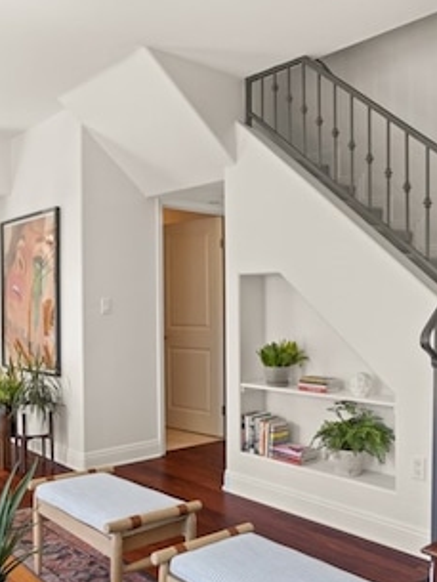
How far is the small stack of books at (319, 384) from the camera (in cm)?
384.4
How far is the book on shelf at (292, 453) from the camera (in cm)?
388.3
